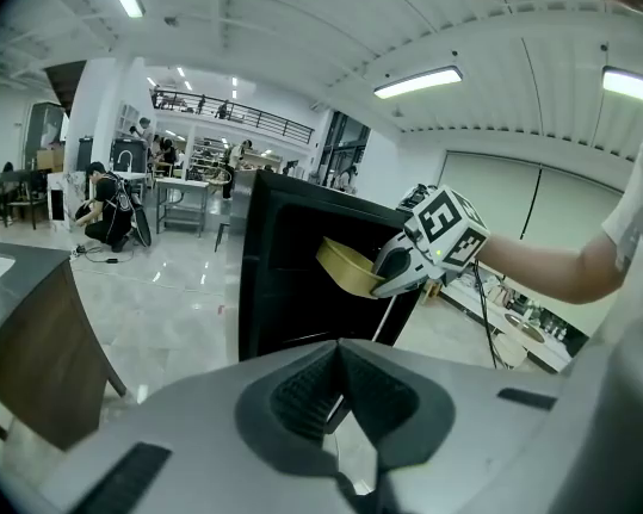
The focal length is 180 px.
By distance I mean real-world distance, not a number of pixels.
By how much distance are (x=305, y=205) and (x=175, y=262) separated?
230.4cm

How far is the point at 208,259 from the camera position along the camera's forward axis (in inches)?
82.77

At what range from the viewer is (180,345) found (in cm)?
98.0

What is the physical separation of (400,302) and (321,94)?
3.697 metres

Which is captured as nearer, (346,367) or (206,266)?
(346,367)

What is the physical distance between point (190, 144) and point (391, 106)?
5.484m

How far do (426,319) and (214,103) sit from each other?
7408 mm

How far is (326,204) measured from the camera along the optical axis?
0.255 meters

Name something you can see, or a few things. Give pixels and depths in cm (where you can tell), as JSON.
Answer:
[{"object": "container", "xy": [346, 266], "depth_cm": 28.6}, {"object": "fridge", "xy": [276, 268]}]

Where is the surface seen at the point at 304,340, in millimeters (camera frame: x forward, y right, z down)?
(506, -51, 246)

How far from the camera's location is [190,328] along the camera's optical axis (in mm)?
1134

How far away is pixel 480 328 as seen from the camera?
1957 millimetres

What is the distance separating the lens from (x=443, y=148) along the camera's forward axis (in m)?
2.643

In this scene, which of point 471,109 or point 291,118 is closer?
point 471,109

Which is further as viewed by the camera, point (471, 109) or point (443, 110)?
point (443, 110)

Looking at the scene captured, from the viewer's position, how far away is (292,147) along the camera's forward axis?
18.482 ft

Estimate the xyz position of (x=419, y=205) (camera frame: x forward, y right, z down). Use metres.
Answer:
(0.225, 0.137, -0.072)

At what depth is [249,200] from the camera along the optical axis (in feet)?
0.692
